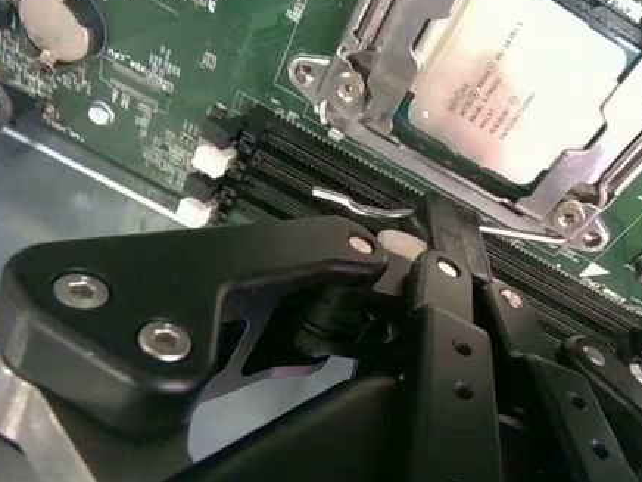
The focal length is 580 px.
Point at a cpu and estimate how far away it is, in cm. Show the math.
Pixel: (529, 75)
Opposite edges: (444, 37), (594, 134)
Apparent span = √((594 - 444)² + (134 - 37)²) = 179 px
True span ≈ 4.5 cm
Depth = focal length × true span / apparent span = 580 × 4.5 / 179 = 14.6 cm
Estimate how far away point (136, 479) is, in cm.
6.4
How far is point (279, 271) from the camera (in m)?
0.093
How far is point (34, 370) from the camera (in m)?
0.066
